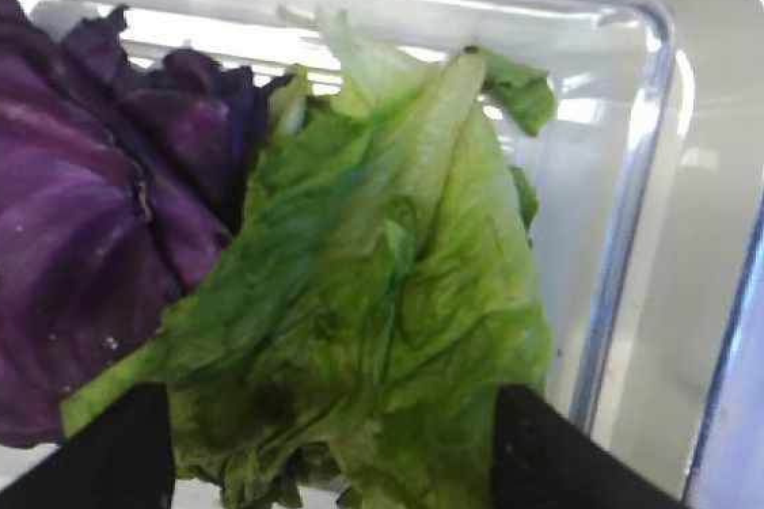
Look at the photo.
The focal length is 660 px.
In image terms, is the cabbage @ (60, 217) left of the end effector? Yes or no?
yes
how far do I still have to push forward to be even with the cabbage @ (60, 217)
3.0 cm
